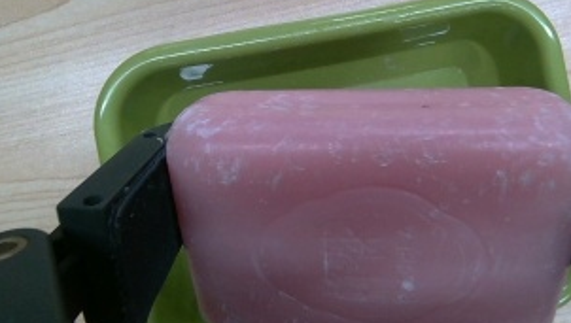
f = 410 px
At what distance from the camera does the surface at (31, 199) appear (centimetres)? roughly 14.9 centimetres
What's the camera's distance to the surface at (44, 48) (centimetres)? roughly 14.7 centimetres
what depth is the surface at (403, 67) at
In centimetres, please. roughly 12.9 centimetres
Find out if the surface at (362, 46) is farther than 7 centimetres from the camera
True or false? true
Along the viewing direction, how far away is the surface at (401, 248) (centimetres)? roughly 7.5 centimetres
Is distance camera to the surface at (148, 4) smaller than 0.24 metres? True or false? true
